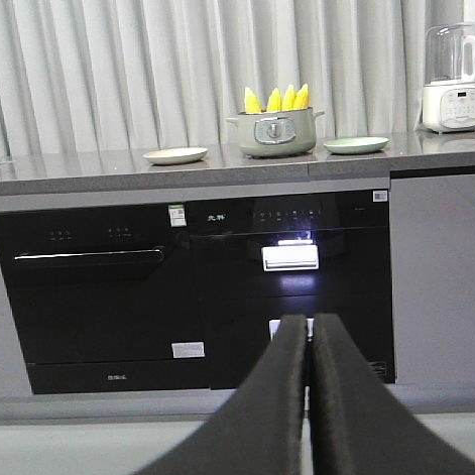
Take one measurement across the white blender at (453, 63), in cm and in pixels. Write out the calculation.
True span ≈ 36.7 cm
Edges: (453, 24), (453, 130)
Span in pixels = 130 - 24 = 106 px
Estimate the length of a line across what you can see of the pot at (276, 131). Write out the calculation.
True span ≈ 12.3 cm
Edges: (275, 112), (278, 155)
Span in pixels = sqrt((278 - 275)^2 + (155 - 112)^2) = 43 px
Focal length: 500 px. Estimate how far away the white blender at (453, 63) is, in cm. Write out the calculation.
Distance from the camera = focal length * true span / span in pixels = 500 * 36.7 / 106 = 173.1 cm
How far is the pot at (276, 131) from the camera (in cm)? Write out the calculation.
Distance from the camera = focal length * true span / span in pixels = 500 * 12.3 / 43 = 143.0 cm
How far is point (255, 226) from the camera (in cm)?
144.7
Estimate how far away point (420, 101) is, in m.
1.919
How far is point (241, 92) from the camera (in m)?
1.970
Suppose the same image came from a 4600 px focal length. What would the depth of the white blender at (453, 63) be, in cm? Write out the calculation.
Distance from the camera = focal length * true span / span in pixels = 4600 * 36.7 / 106 = 1592.6 cm
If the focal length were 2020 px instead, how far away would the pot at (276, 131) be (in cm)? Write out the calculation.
Distance from the camera = focal length * true span / span in pixels = 2020 * 12.3 / 43 = 577.8 cm
